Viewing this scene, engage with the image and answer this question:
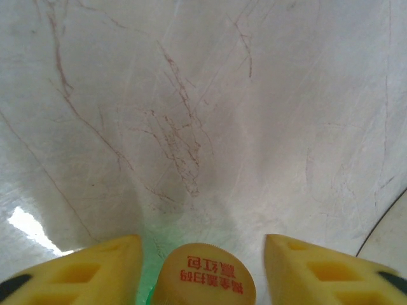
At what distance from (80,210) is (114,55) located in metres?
0.051

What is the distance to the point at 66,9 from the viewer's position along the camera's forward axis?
0.197 ft

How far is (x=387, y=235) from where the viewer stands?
16.3 cm

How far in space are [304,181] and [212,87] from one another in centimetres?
7.1

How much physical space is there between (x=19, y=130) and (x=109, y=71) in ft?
0.096

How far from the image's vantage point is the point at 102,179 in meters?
0.082

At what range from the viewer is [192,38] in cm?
7.4

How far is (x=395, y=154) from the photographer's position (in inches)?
5.61

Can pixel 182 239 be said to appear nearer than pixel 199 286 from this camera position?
No

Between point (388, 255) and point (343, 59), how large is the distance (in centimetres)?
13.6

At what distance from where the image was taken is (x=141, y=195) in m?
0.090

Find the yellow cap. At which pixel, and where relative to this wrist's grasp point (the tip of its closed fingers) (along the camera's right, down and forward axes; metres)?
(207, 279), offset (0.001, 0.000, -0.024)

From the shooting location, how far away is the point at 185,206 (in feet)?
0.327

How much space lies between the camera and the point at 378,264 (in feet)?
0.220

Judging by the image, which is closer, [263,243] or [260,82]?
[260,82]

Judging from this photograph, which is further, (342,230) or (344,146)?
(342,230)

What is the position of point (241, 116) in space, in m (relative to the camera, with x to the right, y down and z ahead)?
(0.015, -0.014, 0.092)

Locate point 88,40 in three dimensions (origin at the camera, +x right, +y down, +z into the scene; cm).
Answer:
(-2.9, -2.9, 6.5)
